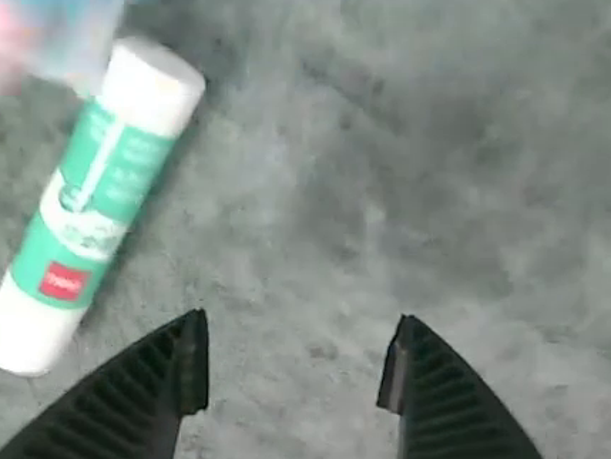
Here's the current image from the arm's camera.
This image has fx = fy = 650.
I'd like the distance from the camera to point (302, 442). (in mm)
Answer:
186 millimetres or so.
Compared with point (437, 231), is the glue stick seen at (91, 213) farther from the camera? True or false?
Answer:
false
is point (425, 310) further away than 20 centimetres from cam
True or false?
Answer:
false
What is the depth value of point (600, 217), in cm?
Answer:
I'd say 16.0 centimetres.
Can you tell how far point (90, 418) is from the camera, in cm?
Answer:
That's 9.6 centimetres.
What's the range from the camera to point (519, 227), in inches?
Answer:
That's 6.3 inches.
